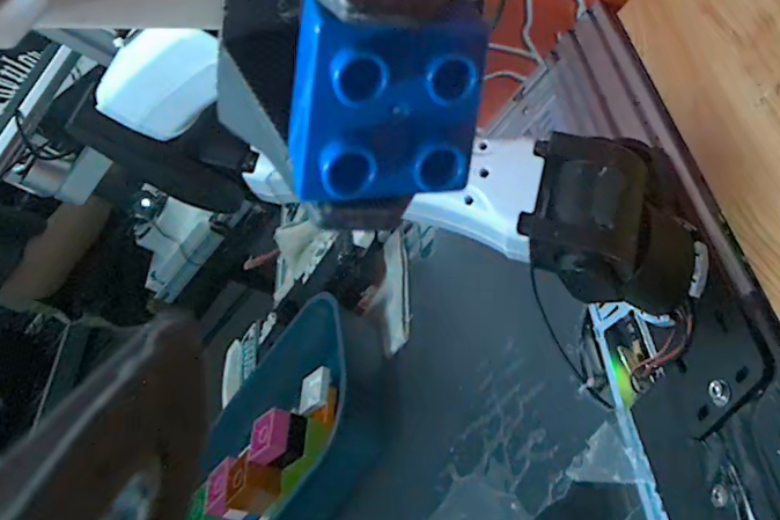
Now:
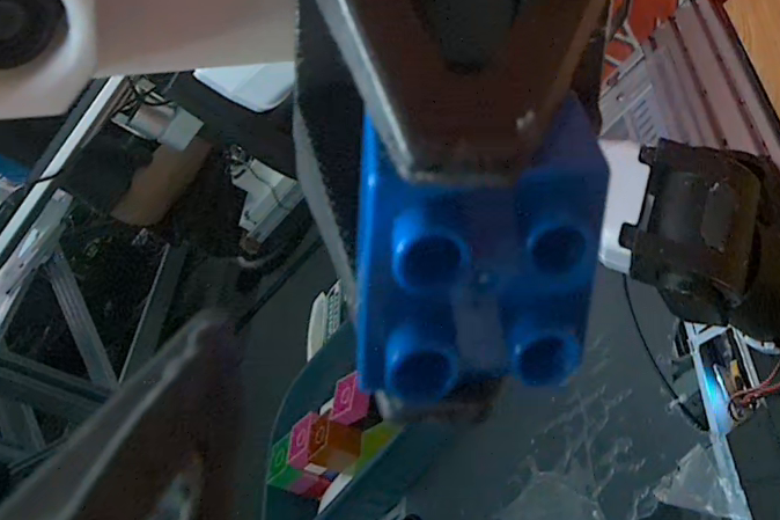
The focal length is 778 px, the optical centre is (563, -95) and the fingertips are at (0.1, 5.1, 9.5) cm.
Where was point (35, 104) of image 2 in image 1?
out of view
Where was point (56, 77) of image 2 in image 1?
[11, 13]
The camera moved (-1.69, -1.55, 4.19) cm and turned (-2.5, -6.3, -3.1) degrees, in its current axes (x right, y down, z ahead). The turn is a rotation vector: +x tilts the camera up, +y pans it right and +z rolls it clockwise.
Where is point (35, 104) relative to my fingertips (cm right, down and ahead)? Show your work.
Match in image 1: out of view, so can't triangulate
Depth by eye ≈ 14.8 cm
Right of the camera ≈ -10.1 cm
Down from the camera ≈ 3.6 cm
Offset = (right, down, depth) - fingertips = (-10.1, 3.6, 14.8) - (0.1, 5.1, 9.5) = (-10.2, -1.5, 5.3) cm
Is that point where the fingertips would close? no
